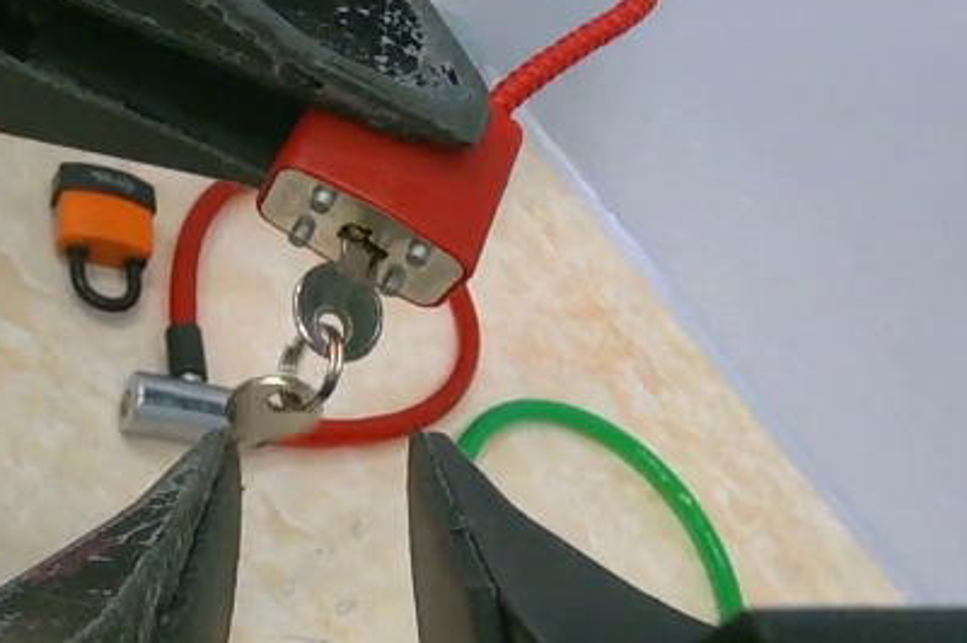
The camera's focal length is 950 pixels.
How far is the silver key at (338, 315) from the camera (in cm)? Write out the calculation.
Real size ≈ 1.4 cm
Edges: (295, 292), (378, 337)
Size in pixels = √((378 − 295)² + (337 − 292)²) = 94 px
Depth = focal length × real size ÷ size in pixels = 950 × 1.4 ÷ 94 = 14.1 cm
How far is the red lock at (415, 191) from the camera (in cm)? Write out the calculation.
Real size ≈ 3.2 cm
Edges: (288, 145), (492, 220)
Size in pixels = √((492 − 288)² + (220 − 145)²) = 217 px
Depth = focal length × real size ÷ size in pixels = 950 × 3.2 ÷ 217 = 14.0 cm
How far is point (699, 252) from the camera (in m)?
0.666
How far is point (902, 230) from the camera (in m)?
0.572
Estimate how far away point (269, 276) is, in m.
0.480
